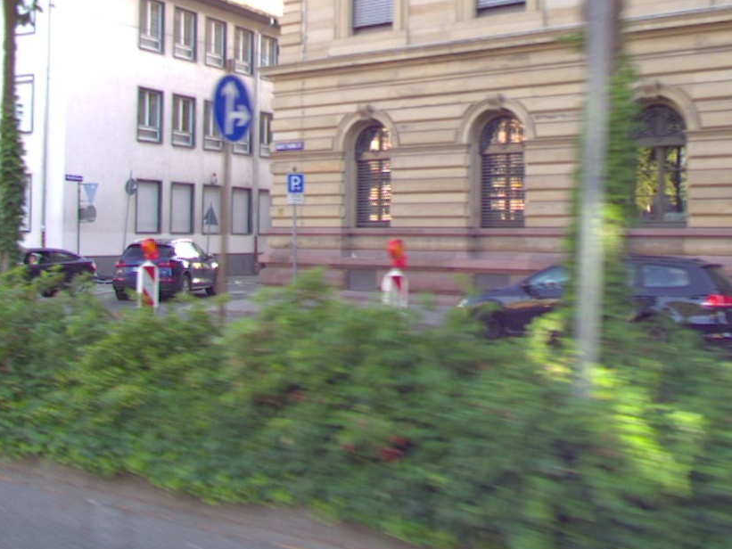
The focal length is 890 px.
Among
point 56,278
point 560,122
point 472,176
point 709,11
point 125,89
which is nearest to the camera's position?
point 56,278

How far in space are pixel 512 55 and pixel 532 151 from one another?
2.05 m

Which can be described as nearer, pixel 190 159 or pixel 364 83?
pixel 364 83

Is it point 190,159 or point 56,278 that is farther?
point 190,159

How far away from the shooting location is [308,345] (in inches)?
572

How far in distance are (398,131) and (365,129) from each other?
4.19 ft

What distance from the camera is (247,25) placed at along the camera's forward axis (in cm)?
3917

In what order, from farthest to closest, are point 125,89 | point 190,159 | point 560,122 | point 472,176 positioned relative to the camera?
point 190,159 → point 125,89 → point 472,176 → point 560,122

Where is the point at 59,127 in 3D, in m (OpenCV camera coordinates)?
(-10.61, -4.98, 31.22)

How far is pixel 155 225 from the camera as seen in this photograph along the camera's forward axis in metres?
35.2

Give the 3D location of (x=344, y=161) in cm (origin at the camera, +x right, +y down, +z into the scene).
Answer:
(-49, -267, 2141)

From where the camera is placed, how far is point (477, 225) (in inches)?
773

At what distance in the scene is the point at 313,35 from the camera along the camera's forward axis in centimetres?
2192

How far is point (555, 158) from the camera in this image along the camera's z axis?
1803 centimetres

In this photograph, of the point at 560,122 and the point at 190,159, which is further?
the point at 190,159

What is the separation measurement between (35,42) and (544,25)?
20820mm

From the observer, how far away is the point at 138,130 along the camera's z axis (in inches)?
1348

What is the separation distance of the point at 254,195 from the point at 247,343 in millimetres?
25853

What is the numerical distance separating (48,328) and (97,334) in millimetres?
401

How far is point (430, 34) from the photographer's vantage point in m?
19.9

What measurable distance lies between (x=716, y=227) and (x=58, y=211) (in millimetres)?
22868

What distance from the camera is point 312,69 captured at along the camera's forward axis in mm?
21449

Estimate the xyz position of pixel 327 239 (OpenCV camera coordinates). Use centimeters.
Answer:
(-89, -84, 2157)
